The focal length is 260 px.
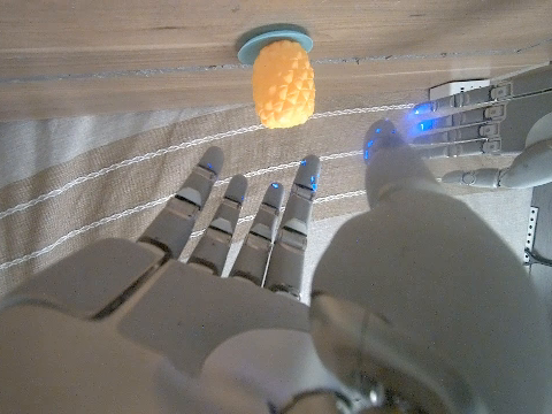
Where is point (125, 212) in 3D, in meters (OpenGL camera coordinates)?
(-0.370, -0.012, -0.614)

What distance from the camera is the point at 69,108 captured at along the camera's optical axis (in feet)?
1.603

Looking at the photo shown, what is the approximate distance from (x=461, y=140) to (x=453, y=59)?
255mm

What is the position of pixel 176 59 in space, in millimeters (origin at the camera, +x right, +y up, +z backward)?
(-133, 181, -342)

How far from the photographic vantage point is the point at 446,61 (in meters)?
0.536

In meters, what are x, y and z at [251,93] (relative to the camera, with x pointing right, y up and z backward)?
(-0.056, 0.227, -0.565)

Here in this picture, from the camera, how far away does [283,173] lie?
0.692 m

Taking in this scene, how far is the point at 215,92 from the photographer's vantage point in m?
0.519

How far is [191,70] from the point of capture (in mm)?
389

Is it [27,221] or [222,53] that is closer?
[222,53]

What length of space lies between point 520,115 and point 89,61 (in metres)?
0.521

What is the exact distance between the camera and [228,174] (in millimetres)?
659

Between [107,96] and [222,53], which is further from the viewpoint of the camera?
[107,96]

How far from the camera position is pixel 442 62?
539mm

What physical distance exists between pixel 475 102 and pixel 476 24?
0.113 metres

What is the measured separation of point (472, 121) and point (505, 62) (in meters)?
0.408

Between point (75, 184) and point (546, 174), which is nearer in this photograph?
point (546, 174)

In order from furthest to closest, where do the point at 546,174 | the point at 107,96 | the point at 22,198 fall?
the point at 22,198, the point at 107,96, the point at 546,174

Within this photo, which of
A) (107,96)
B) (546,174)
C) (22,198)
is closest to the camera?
(546,174)

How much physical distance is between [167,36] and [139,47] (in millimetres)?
41

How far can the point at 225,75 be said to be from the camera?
1.419 ft

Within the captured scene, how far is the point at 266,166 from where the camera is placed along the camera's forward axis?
0.680 meters

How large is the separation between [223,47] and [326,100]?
42.8 centimetres
